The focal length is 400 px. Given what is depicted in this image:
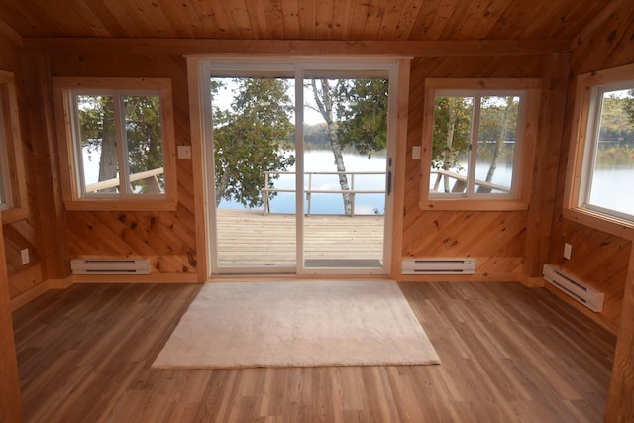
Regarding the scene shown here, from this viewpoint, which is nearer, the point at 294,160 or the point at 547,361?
the point at 547,361

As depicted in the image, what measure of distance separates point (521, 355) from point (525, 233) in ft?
5.45

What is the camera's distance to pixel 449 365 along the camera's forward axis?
8.39 feet

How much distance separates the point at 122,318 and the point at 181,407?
137cm

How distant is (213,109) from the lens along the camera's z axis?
3.93 meters

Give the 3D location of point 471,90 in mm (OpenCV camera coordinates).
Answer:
(1474, -1157, 3781)

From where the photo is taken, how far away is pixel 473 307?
343 centimetres

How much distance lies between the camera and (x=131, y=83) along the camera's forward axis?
12.0ft

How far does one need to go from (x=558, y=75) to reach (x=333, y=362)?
3.24 metres

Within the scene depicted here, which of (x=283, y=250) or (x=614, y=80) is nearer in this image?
(x=614, y=80)

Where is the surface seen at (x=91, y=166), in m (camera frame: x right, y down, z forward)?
(-2.23, -0.44, 3.91)

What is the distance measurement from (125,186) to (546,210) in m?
4.12

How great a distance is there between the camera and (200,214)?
12.8 ft

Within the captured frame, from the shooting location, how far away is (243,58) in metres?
3.67

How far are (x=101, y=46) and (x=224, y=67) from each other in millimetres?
1074

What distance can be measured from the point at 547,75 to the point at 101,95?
4205mm

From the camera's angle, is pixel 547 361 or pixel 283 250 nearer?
pixel 547 361

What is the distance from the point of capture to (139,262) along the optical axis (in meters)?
3.95

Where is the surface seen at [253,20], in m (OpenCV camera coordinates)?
(-0.54, -1.61, 3.32)

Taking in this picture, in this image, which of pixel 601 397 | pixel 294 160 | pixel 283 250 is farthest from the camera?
pixel 283 250

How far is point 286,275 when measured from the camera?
413 centimetres

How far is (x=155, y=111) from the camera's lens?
380 cm

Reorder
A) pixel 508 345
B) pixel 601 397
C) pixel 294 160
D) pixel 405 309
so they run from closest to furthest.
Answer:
pixel 601 397
pixel 508 345
pixel 405 309
pixel 294 160
